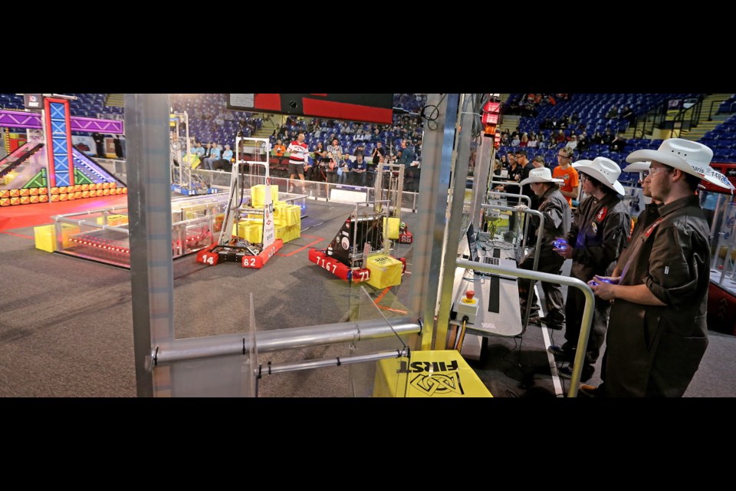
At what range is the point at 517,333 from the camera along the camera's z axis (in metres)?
3.01

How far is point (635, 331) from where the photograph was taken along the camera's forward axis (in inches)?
100

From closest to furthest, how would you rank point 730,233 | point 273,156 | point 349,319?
point 349,319
point 730,233
point 273,156

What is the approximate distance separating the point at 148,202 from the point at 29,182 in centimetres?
1082

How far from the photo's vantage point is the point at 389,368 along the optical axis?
2123 millimetres

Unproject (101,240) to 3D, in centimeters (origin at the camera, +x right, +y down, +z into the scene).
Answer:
(-430, -8, 650)

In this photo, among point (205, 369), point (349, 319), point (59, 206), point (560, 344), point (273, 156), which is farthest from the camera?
point (273, 156)

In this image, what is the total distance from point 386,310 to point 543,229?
2647mm

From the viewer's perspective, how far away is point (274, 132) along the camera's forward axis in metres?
19.8

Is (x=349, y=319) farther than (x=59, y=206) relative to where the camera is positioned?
No

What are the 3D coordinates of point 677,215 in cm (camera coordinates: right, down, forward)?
(183, -18, 239)

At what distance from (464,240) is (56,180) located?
10.6 m

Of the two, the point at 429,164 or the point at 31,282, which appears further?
the point at 31,282

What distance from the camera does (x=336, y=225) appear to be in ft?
33.8

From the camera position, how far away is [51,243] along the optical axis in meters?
6.49

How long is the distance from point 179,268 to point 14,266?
2142mm

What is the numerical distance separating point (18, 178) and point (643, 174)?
14.7 metres

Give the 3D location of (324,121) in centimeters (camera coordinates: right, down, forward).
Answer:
(-214, -612, 1991)

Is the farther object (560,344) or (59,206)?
(59,206)

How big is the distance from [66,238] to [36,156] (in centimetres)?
503

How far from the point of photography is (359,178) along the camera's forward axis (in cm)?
1406

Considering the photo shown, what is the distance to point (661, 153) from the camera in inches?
97.2

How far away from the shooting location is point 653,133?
15508mm
